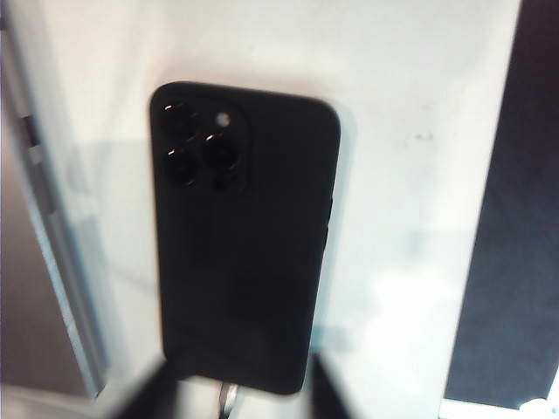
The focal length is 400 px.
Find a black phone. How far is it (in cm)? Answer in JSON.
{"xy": [245, 157], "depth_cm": 16.6}
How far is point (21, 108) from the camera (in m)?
0.171
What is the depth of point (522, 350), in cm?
19.3
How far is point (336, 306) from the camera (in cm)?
20.2
